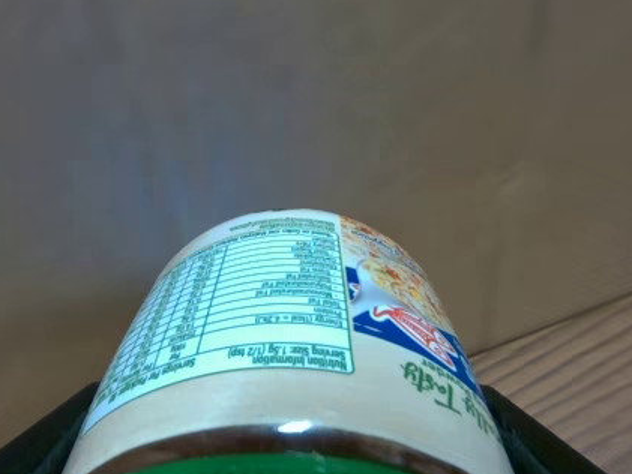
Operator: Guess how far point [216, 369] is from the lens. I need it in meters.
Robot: 0.067 meters.
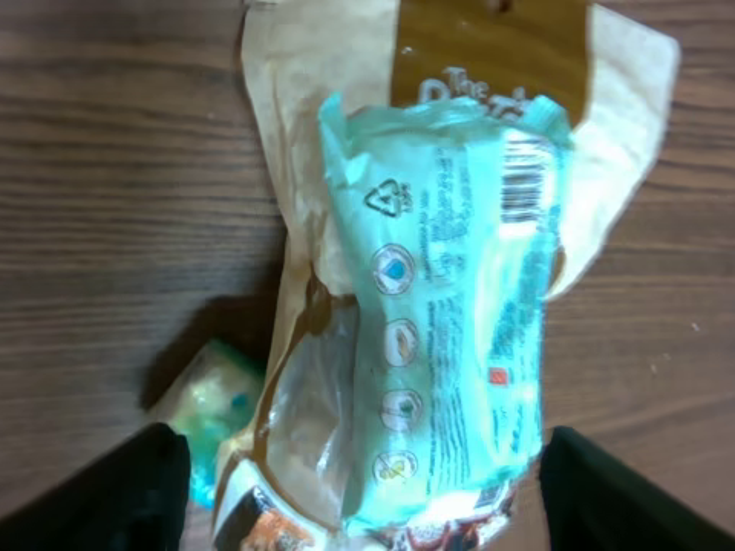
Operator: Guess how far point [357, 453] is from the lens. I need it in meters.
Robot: 0.144 meters.
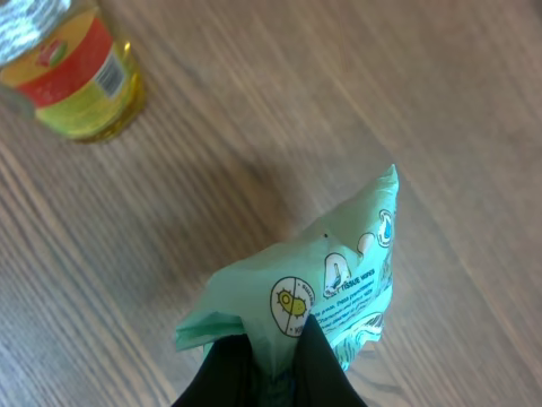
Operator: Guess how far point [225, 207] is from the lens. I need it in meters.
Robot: 0.241 meters.
